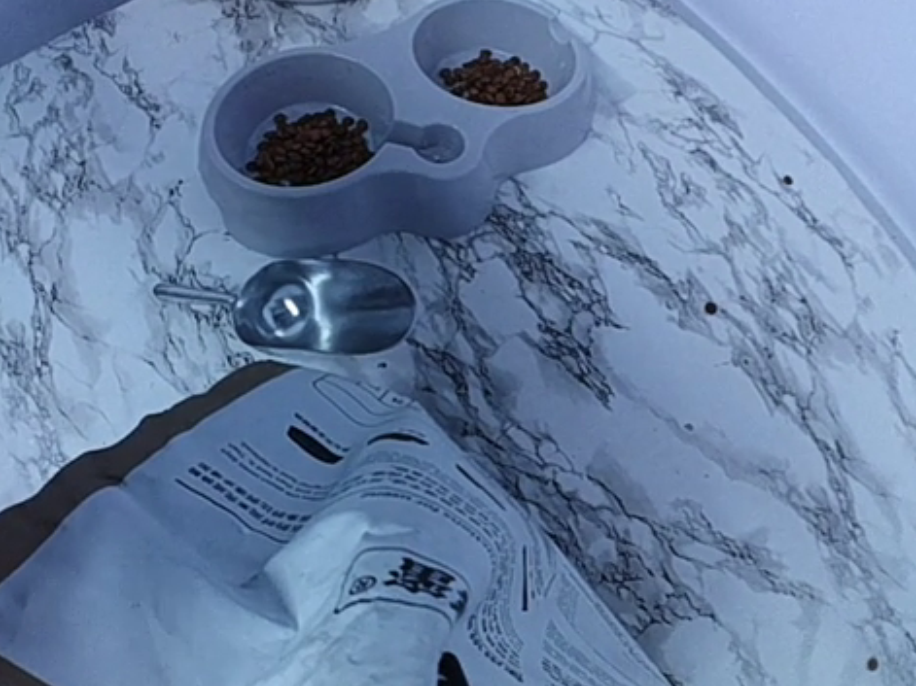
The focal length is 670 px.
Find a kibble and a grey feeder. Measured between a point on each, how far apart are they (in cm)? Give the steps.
Kibble: at (316, 148), depth ~ 45.5 cm
Grey feeder: at (444, 148), depth ~ 44.0 cm
Offset across the image ~ 8.9 cm
Depth offset = 45.5 - 44.0 = 1.5 cm
Distance = sqrt(offset across the image**2 + depth offset**2) = sqrt(8.9**2 + 1.5**2) = 9.0 cm
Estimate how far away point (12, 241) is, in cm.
44.8
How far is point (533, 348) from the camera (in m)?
0.423
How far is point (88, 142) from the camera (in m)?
0.484
